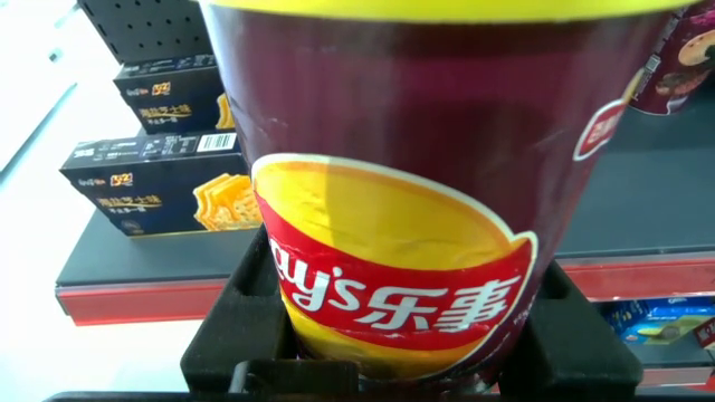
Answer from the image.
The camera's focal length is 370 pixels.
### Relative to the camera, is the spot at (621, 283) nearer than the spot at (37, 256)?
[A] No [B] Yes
B

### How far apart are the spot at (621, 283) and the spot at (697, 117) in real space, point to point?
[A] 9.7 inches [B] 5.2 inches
A

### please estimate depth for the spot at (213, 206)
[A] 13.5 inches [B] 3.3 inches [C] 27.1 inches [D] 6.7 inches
A

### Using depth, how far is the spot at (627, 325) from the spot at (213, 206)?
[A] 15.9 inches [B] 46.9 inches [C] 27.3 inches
C

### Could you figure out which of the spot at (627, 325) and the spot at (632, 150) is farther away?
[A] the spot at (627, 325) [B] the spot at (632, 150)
A

